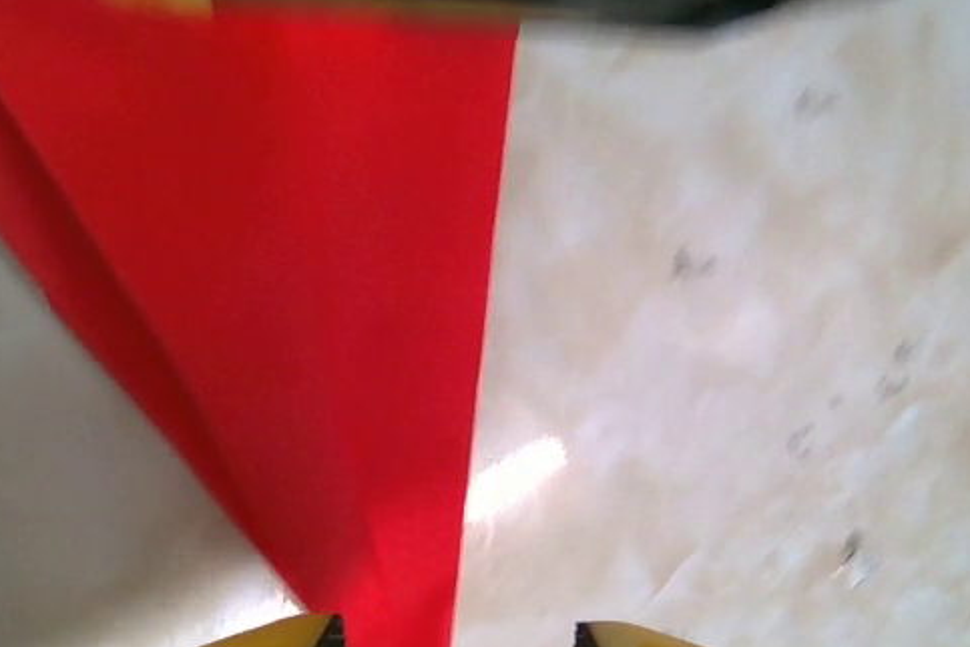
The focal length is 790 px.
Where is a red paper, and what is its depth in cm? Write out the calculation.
Location: (264, 181)
Opposite edges: (99, 352), (504, 32)
Span in the image = √((504 − 99)² + (352 − 32)²) = 516 px
Physical span ≈ 8.6 cm
Depth = focal length × physical span / span in the image = 790 × 8.6 / 516 = 13.2 cm
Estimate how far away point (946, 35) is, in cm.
20.4
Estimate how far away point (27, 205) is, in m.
0.106
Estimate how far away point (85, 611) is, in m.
0.114
